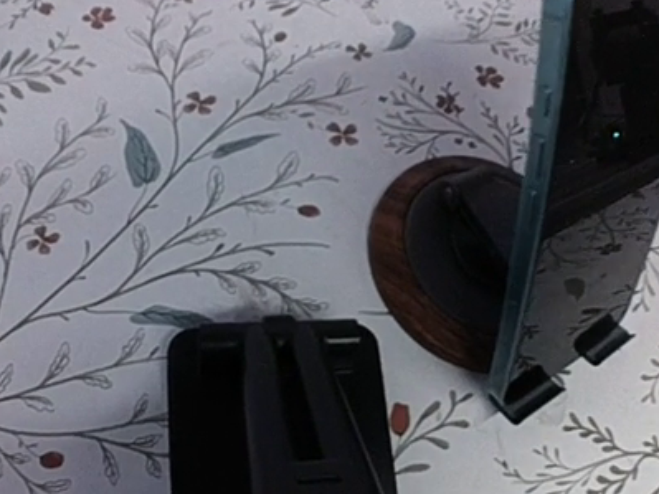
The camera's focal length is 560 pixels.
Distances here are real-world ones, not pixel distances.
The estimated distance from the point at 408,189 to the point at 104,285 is 12 cm.
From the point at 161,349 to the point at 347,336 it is 6 cm.
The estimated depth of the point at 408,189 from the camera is 22 cm.
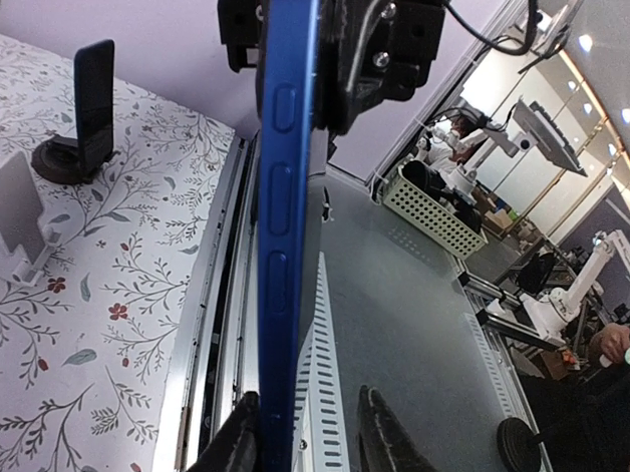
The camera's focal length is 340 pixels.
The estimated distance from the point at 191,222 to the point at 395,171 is 53 cm.
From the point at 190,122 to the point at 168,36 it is 20 cm.
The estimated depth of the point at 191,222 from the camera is 40 cm.
